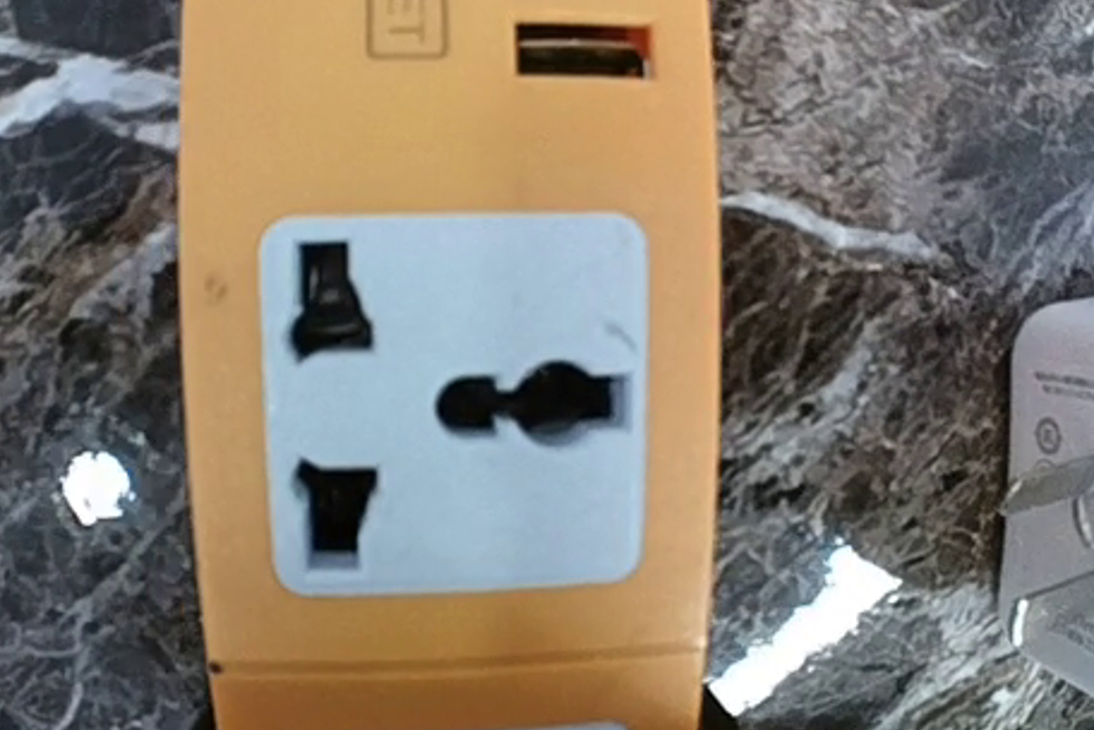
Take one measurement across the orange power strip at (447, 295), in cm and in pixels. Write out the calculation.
Real span ≈ 4.8 cm
Endpoints: (183, 295), (718, 295)
Span in pixels = 718 - 183 = 535 px
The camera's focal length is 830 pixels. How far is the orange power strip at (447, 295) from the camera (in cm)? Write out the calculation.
Depth = focal length × real span / span in pixels = 830 × 4.8 / 535 = 7.4 cm
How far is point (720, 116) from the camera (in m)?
0.104
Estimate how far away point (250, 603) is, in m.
0.072
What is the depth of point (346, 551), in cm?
7.4
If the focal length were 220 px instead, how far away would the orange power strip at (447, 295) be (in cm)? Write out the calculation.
Depth = focal length × real span / span in pixels = 220 × 4.8 / 535 = 2.0 cm
